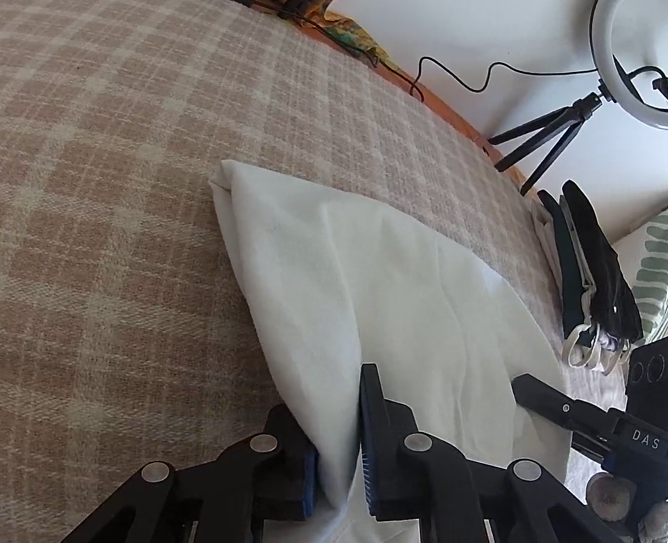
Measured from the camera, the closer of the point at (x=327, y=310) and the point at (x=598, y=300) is the point at (x=327, y=310).
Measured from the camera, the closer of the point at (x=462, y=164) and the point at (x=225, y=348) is the point at (x=225, y=348).
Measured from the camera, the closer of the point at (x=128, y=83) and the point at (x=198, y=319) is the point at (x=198, y=319).
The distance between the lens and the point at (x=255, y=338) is 137 mm.
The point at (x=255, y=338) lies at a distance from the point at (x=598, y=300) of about 407 mm.
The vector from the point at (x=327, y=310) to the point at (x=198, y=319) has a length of 50 mm.
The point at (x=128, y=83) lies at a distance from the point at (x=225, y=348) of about 151 mm.
